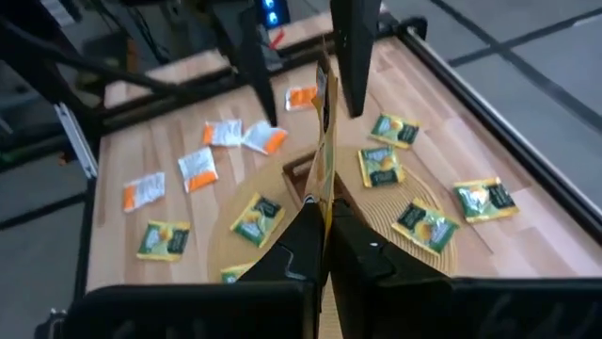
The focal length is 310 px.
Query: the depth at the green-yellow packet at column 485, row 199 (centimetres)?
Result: approx. 46 centimetres
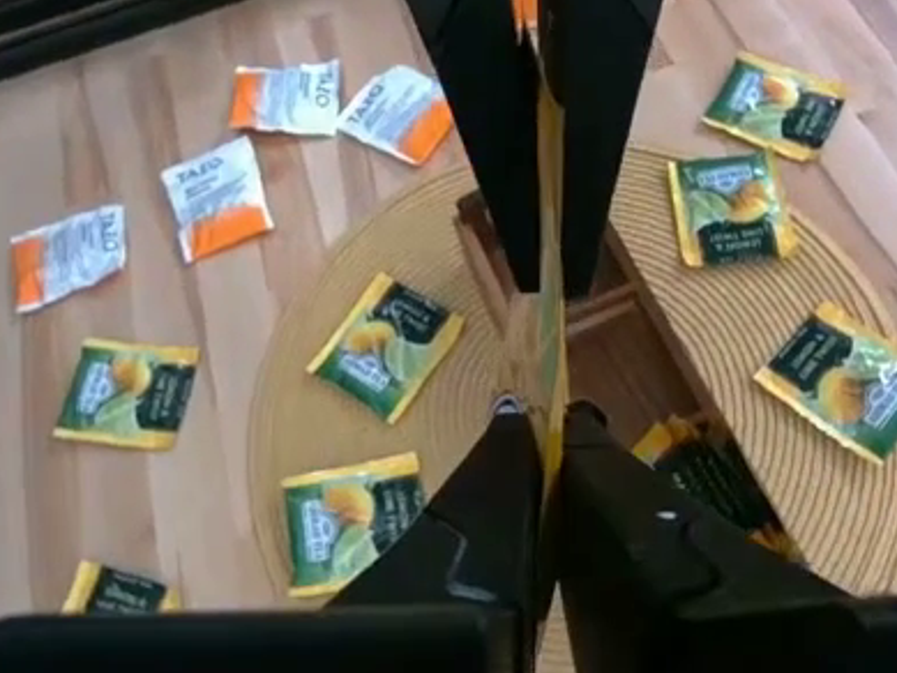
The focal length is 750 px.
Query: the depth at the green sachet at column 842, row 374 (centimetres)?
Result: approx. 40 centimetres
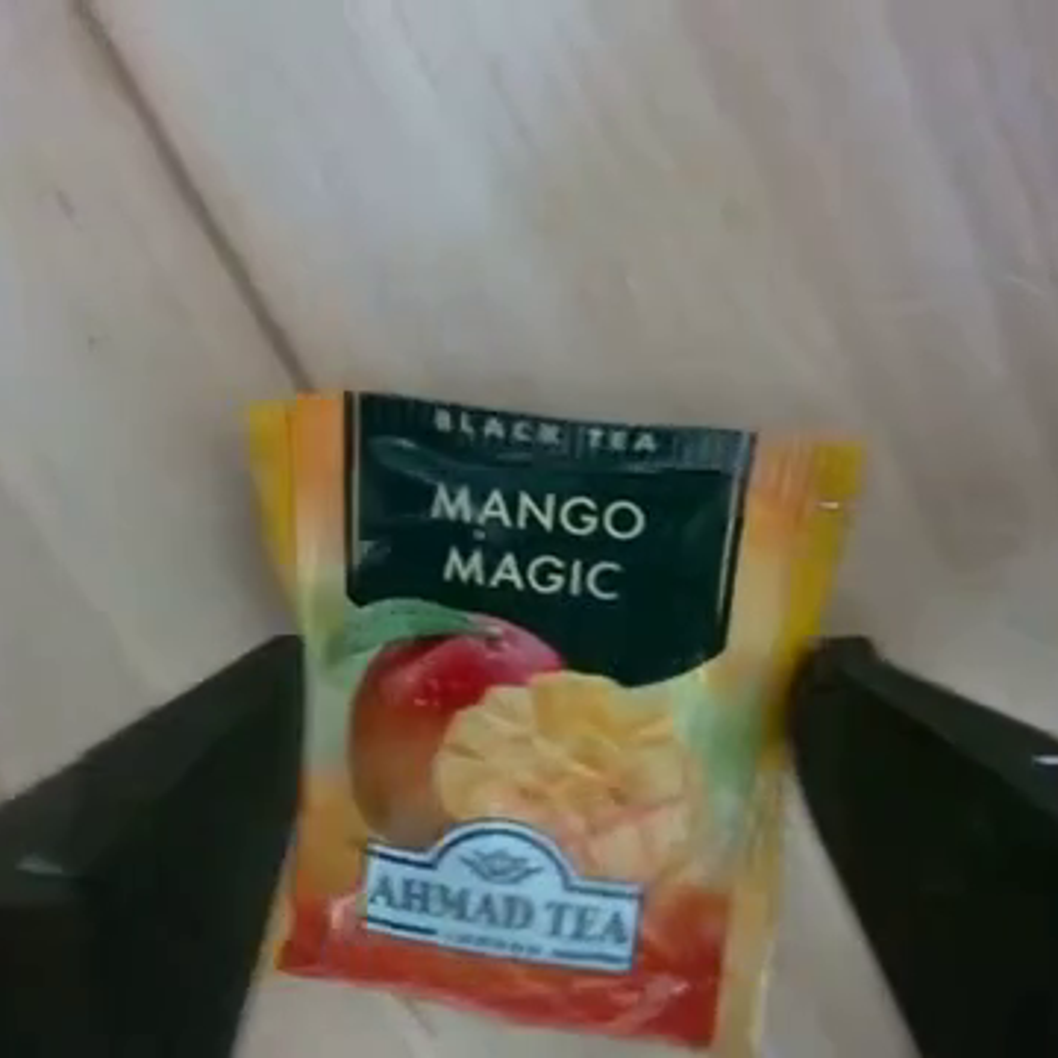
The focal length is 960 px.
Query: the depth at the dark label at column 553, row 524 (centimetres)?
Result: approx. 8 centimetres
